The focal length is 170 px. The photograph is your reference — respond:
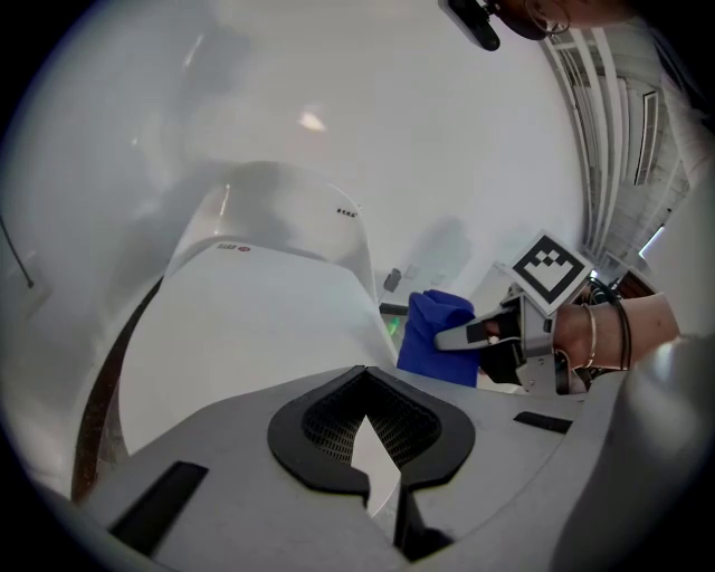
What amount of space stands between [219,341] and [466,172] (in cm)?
113.2

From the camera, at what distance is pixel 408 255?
94.3cm

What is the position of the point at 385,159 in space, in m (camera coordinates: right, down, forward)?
(0.100, -0.526, 0.604)

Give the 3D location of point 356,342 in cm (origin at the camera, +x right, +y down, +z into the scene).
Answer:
(-0.8, 9.2, 26.1)

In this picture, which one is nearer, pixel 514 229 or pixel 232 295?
pixel 232 295

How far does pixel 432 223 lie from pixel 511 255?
3.552 feet

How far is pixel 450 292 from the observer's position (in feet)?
4.216

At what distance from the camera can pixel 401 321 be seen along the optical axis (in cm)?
121.2

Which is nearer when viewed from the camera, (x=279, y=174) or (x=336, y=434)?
(x=336, y=434)

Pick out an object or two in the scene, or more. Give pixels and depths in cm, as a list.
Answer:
- cloth [430,333]: 20.8 cm

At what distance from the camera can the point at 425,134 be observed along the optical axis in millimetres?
565

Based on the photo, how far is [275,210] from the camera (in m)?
0.330

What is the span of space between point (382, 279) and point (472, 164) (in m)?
0.828

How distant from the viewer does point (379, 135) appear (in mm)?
537

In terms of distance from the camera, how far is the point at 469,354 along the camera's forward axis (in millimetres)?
177

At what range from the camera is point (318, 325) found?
250 mm

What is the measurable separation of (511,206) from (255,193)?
1.517 metres

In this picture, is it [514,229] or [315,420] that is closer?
[315,420]
